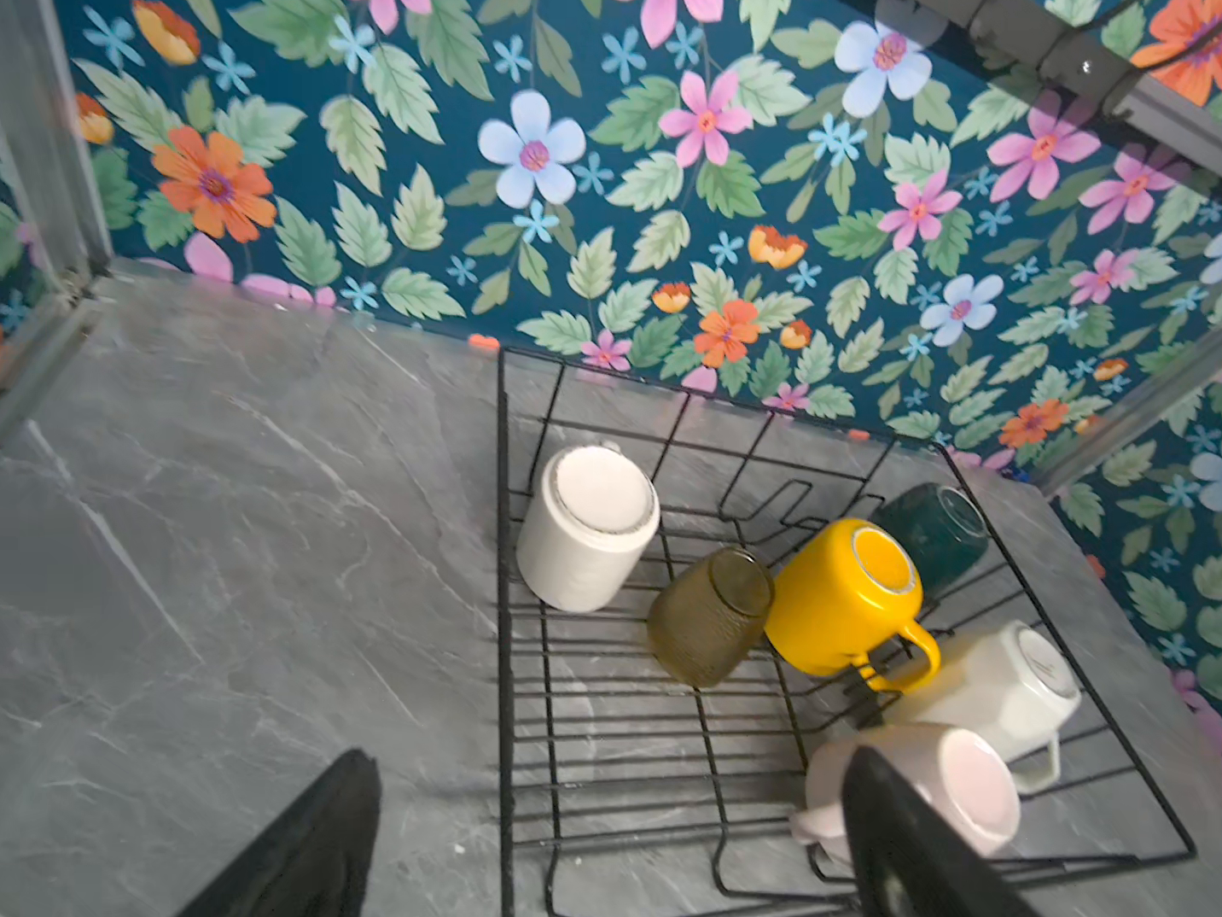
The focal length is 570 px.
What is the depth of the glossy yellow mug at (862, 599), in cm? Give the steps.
True span ≈ 9.9 cm
Opposite edges: (846, 667), (880, 528)
Apparent span = √((880 − 846)² + (667 − 528)²) = 143 px
Distance from the camera = focal length × true span / apparent span = 570 × 9.9 / 143 = 39.5 cm
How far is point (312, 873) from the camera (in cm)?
7.4
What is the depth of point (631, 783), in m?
0.369
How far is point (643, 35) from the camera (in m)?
0.438
